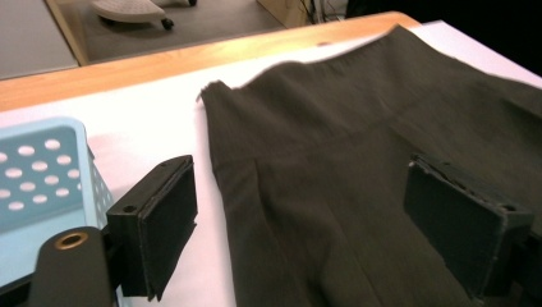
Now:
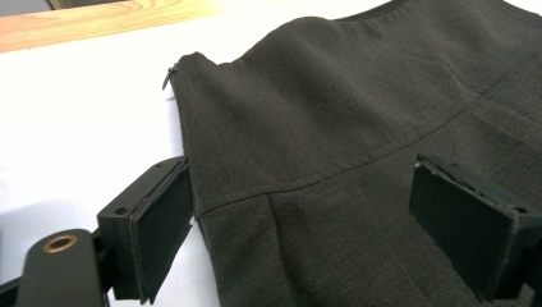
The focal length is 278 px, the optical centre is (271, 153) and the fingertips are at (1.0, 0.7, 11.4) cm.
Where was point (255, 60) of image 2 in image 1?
[254, 88]
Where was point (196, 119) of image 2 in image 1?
[217, 118]
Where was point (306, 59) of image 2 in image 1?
[286, 88]
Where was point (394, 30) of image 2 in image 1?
[352, 69]
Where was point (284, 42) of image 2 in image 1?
[273, 77]
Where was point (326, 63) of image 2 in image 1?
[299, 91]
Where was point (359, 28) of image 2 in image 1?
[327, 69]
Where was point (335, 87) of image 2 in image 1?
[303, 105]
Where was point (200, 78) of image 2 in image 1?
[220, 96]
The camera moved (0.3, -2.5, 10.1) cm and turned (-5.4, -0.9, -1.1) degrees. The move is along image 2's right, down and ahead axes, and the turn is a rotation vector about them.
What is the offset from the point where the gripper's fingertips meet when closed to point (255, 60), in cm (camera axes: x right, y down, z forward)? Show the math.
In image 1: (254, 88)
Lens distortion: small
Corrected for the turn = (254, 88) rotated by (5.4, 0.9, 1.1) degrees = (260, 59)
Shift in x = 260 - 255 = 5 px, too small to triangulate
Estimated depth ≈ 22.4 cm
Right of the camera = (x - centre x) × depth / focal length = (255 - 271) × 22.4 / 278 = -1.3 cm
Down from the camera = (y - centre y) × depth / focal length = (60 - 153) × 22.4 / 278 = -7.5 cm
Offset = (right, down, depth) - fingertips = (-1.3, -7.5, 22.4) - (1.0, 0.7, 11.4) = (-2.3, -8.2, 11.0) cm
Between the fingers? no
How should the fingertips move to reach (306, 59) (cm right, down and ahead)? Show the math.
In image 1: (286, 88)
Lens distortion: small, but the shift is too small to rely on once the turn is undone
Estimated depth ≈ 21.4 cm
Right of the camera = (x - centre x) × depth / focal length = (306 - 271) × 21.4 / 278 = 2.7 cm
Down from the camera = (y - centre y) × depth / focal length = (59 - 153) × 21.4 / 278 = -7.2 cm
Offset = (right, down, depth) - fingertips = (2.7, -7.2, 21.4) - (1.0, 0.7, 11.4) = (1.7, -7.9, 10.0) cm
Between the fingers? no
